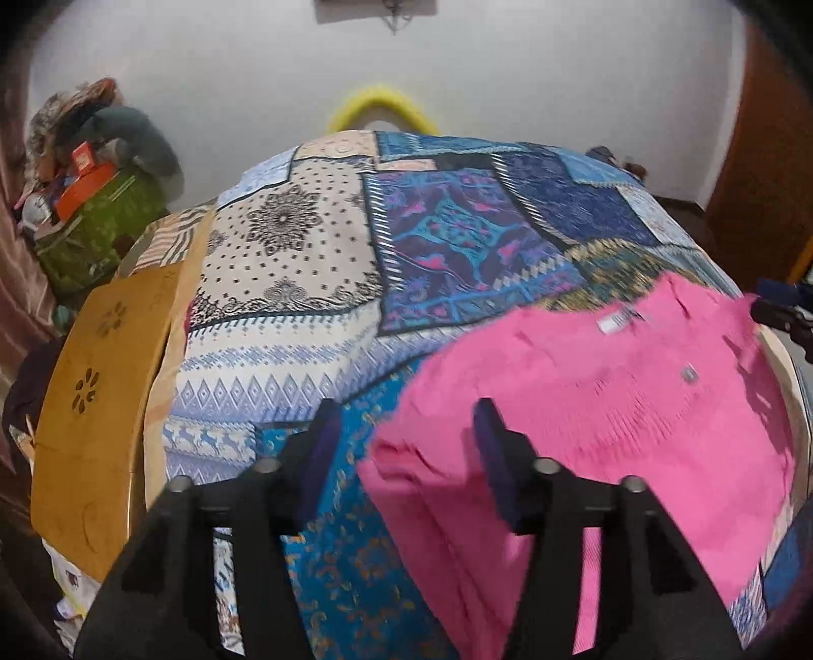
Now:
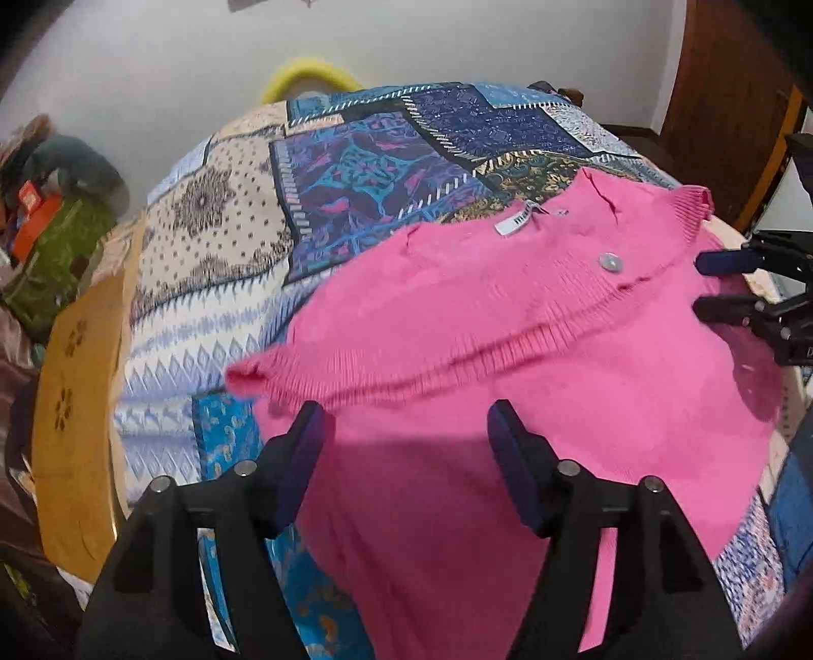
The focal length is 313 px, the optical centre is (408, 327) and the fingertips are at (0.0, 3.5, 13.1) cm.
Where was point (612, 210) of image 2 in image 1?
[687, 318]
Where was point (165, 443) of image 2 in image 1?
[217, 468]
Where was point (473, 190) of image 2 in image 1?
[569, 276]
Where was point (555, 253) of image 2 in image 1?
[649, 361]
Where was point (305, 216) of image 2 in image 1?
[396, 263]
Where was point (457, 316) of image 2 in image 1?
[580, 412]
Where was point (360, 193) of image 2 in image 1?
[456, 253]
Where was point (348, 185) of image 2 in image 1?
[445, 241]
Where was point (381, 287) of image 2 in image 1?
[502, 369]
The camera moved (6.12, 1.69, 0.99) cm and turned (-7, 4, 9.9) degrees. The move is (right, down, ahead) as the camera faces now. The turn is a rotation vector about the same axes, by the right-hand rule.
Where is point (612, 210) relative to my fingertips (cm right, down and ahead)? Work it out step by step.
In image 1: (687, 318)
Lens distortion: too large to triangulate
Depth ≈ 18.2 cm
Right of the camera ≈ 15.0 cm
Down from the camera ≈ -8.6 cm
From the fingertips = (right, down, depth) - fingertips = (15.0, -8.6, 18.2) - (0.0, 3.5, 13.1) = (15.0, -12.1, 5.1) cm
Would closing now pinch that exact spot? no
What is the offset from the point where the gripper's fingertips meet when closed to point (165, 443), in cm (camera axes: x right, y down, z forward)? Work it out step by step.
In image 1: (217, 468)
Lens distortion: too large to triangulate
Depth ≈ 19.7 cm
Right of the camera ≈ -21.1 cm
Down from the camera ≈ 10.1 cm
From the fingertips = (right, down, depth) - fingertips = (-21.1, 10.1, 19.7) - (0.0, 3.5, 13.1) = (-21.1, 6.6, 6.6) cm
Would closing now pinch that exact spot? no
